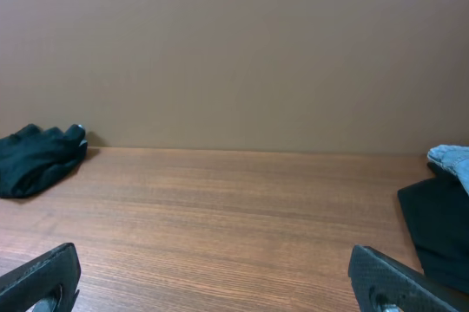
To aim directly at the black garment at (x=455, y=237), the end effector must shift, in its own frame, down.
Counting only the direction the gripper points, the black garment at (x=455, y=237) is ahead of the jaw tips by 8 inches.
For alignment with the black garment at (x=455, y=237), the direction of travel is right.
